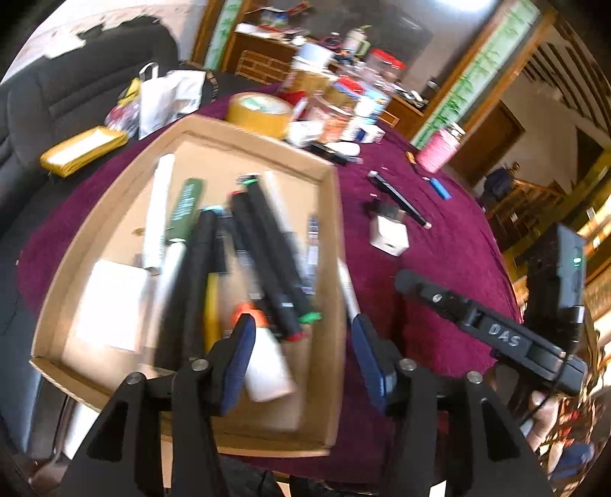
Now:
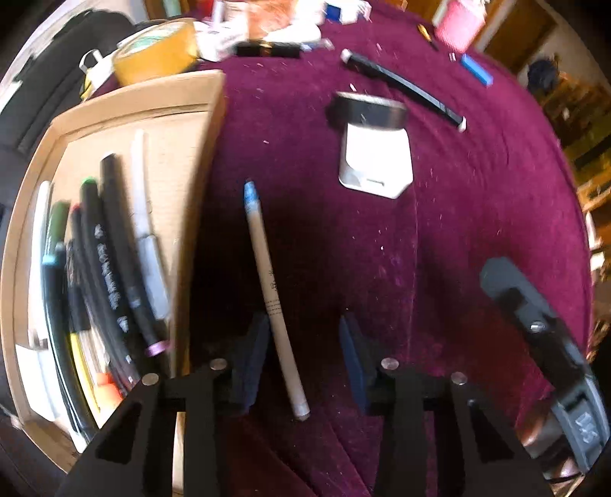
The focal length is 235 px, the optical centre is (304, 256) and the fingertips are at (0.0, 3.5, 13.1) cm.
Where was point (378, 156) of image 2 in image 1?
[393, 233]
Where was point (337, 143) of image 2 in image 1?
[367, 224]
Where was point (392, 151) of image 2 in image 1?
[399, 232]
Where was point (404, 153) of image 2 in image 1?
[403, 234]
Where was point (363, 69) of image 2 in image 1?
[378, 184]
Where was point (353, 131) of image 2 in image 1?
[380, 218]
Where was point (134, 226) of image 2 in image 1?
[281, 225]
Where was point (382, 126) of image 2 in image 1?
[394, 219]
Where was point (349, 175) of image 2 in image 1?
[378, 239]
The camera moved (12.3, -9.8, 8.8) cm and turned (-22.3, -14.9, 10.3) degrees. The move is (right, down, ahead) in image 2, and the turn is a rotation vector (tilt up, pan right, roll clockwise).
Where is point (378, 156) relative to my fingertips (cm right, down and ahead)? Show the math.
In image 1: (393, 233)
Lens distortion: noticeable, but triangulation still works here
With the camera's turn undone = (393, 233) rotated by (22.3, 14.9, -10.3) degrees = (477, 90)
Parallax in x = 477 − 378 = 99 px
Pixels from centre = 477 − 304 = 173 px
Depth = (focal length × move right − pixels from centre × move ahead) ÷ parallax = (235 × 12.3 − 173 × 8.8) ÷ 99 = (2890.5 − 1522.4) ÷ 99 = 1368.1 ÷ 99 = 13.8 cm
Right of the camera ≈ 4.8 cm
Down from the camera ≈ -6.5 cm
Offset = (right, down, depth) − fingertips = (4.8, -6.5, 13.8) − (0.0, 3.5, 13.1) = (4.8, -10.0, 0.7) cm
Between the fingers? no
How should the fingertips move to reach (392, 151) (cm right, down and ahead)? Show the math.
In image 1: (399, 232)
Lens distortion: noticeable, but triangulation still works here
With the camera's turn undone = (399, 232) rotated by (22.3, 14.9, -10.3) degrees = (487, 86)
Parallax in x = 487 − 392 = 95 px
Pixels from centre = 487 − 304 = 183 px
Depth = (focal length × move right − pixels from centre × move ahead) ÷ parallax = (235 × 12.3 − 183 × 8.8) ÷ 95 = (2890.5 − 1610.4) ÷ 95 = 1280.1 ÷ 95 = 13.5 cm
Right of the camera ≈ 5.8 cm
Down from the camera ≈ -6.9 cm
Offset = (right, down, depth) − fingertips = (5.8, -6.9, 13.5) − (0.0, 3.5, 13.1) = (5.8, -10.4, 0.4) cm
Between the fingers? no
